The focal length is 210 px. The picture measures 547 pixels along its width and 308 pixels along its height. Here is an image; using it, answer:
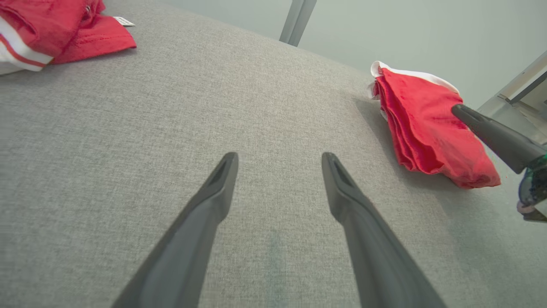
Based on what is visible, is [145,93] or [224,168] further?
[145,93]

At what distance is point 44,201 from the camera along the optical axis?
0.114 metres

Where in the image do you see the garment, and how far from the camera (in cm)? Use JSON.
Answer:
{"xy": [423, 124], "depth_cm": 23.2}

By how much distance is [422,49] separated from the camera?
0.740m

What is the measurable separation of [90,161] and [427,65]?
3.358 feet

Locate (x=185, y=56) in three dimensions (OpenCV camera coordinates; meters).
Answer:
(-0.101, -0.103, 0.237)

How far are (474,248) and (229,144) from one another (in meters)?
0.274

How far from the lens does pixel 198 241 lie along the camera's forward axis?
0.065 metres

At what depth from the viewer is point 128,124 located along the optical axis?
160 millimetres

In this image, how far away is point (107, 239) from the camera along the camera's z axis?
0.380 ft

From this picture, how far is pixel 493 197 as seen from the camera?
0.278 m

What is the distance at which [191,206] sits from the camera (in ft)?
0.235

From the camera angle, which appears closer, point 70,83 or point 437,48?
point 70,83

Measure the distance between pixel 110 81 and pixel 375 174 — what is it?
268mm

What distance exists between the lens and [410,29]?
688 millimetres

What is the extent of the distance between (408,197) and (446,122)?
12.3 cm

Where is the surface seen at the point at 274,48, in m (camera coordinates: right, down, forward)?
(0.002, -0.161, 0.343)

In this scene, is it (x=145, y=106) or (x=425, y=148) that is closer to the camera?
(x=145, y=106)
